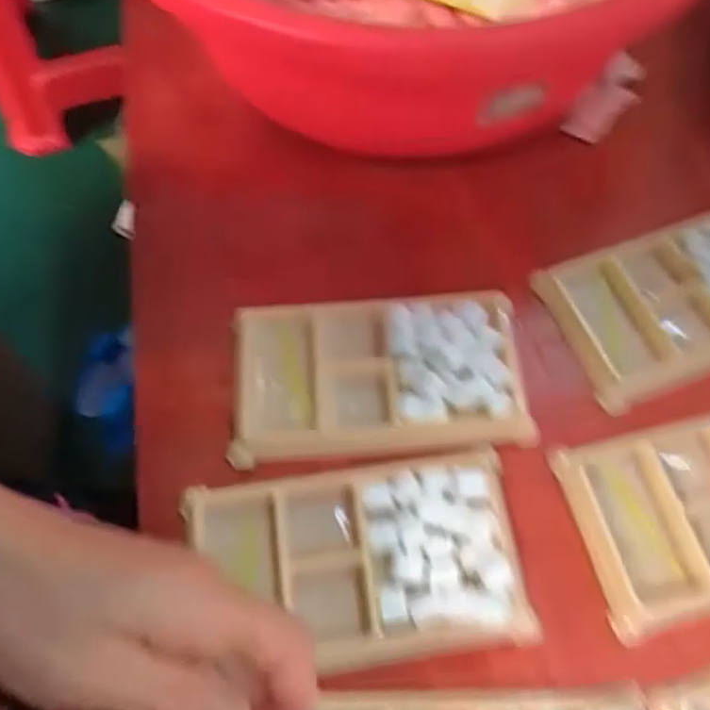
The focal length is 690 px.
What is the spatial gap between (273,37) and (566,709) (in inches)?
11.36

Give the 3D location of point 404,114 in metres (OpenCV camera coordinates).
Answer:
(0.022, -0.109, 0.306)

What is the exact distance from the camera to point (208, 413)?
32.4 cm

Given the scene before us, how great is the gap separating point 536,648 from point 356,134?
0.258 metres

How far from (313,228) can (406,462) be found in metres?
0.150

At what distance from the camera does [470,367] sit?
12.57 inches

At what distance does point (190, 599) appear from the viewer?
211 millimetres

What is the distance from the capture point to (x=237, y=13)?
10.89 inches

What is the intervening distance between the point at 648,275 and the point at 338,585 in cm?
21.6

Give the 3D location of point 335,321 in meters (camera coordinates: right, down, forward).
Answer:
(-0.009, -0.016, 0.337)

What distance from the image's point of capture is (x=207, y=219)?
15.26 inches

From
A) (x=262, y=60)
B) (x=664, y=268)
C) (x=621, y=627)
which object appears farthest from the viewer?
(x=664, y=268)

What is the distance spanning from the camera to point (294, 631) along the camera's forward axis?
222 mm

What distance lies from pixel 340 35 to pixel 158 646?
227 mm

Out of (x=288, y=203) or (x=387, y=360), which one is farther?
(x=288, y=203)

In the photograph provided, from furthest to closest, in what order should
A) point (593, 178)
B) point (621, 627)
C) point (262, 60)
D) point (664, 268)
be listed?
point (593, 178) → point (664, 268) → point (262, 60) → point (621, 627)

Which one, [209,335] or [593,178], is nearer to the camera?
[209,335]

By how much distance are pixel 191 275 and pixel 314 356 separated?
0.090m

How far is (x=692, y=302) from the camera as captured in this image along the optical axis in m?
0.339

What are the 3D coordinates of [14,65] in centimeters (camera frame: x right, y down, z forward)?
(-56.4, -48.2, 116.0)

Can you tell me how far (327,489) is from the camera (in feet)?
0.992

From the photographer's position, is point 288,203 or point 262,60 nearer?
point 262,60

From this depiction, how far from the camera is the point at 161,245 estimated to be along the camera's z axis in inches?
15.22
